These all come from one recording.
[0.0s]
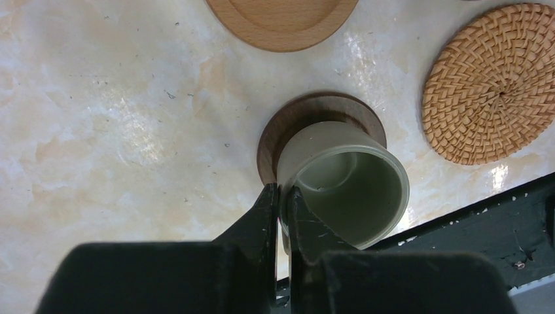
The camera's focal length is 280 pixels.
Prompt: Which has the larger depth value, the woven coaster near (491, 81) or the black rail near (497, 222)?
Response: the black rail

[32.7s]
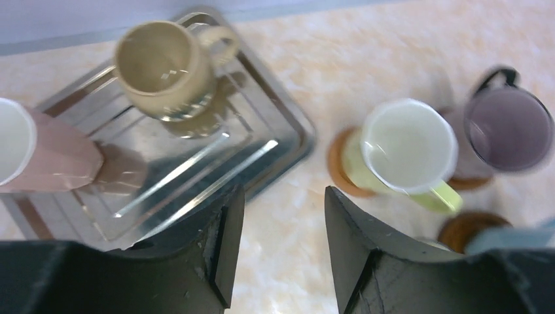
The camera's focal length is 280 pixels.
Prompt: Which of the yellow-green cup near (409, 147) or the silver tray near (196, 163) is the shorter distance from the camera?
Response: the yellow-green cup

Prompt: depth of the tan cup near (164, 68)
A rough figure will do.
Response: 35 cm

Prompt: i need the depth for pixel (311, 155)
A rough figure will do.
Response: 36 cm

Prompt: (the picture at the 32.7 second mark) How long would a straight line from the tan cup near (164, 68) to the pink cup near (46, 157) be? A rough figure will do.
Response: 16 cm

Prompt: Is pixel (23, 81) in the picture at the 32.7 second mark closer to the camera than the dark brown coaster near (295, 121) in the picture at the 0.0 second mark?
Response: no

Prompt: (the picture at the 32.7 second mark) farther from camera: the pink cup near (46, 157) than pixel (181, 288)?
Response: yes

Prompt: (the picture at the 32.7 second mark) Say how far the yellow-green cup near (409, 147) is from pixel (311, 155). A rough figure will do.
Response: 13 cm

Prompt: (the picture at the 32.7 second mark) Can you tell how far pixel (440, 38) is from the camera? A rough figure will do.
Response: 39 cm

